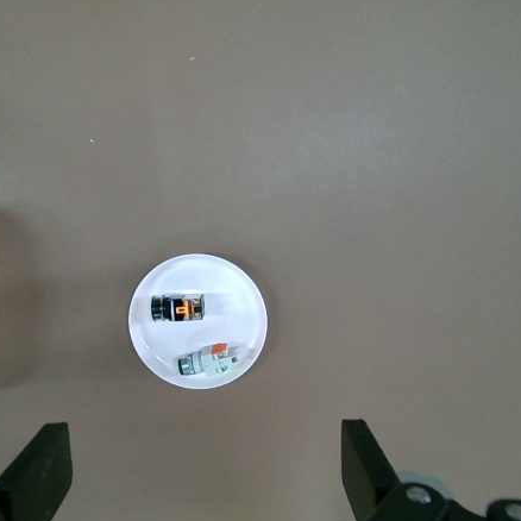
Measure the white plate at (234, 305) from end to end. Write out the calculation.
Real span ≈ 18.4 cm
Edge pixels: (129, 321), (267, 321)
Span in the image = 267 − 129 = 138 px
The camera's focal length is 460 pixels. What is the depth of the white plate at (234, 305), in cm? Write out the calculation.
Depth = focal length × real span ÷ span in the image = 460 × 18.4 ÷ 138 = 61.3 cm
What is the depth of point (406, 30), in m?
0.565
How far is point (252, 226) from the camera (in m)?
0.606
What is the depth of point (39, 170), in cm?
60.7
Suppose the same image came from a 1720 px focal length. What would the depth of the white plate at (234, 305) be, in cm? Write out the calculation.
Depth = focal length × real span ÷ span in the image = 1720 × 18.4 ÷ 138 = 229.3 cm
